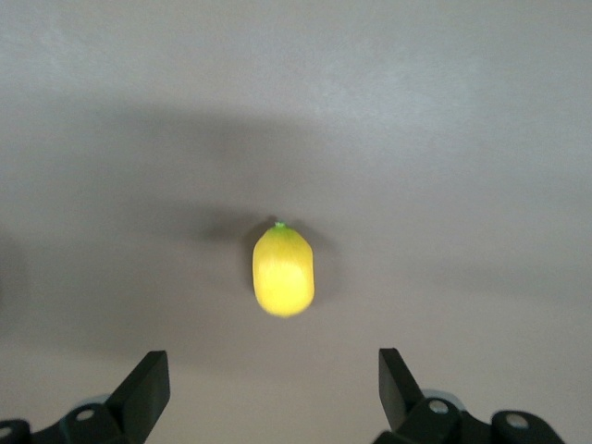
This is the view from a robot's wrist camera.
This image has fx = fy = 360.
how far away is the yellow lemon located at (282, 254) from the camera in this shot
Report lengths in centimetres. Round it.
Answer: 31 centimetres
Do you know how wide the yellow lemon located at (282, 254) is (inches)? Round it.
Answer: 2 inches
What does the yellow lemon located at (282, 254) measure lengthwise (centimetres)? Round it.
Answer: 9 centimetres
